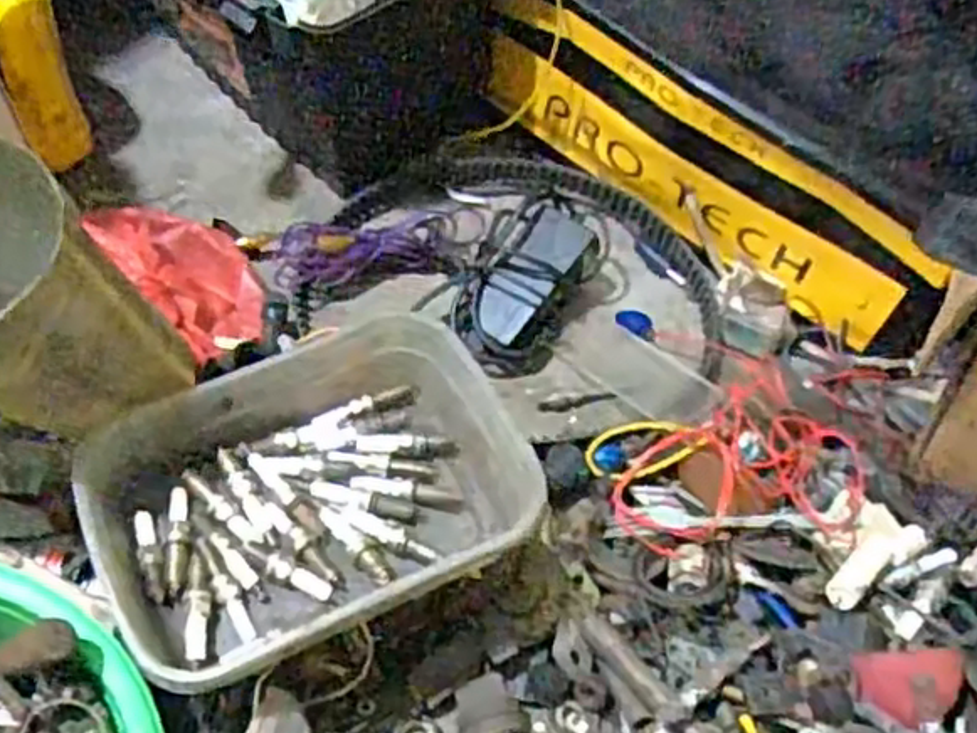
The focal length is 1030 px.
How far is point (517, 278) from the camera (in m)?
0.768
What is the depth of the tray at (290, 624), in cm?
61.2
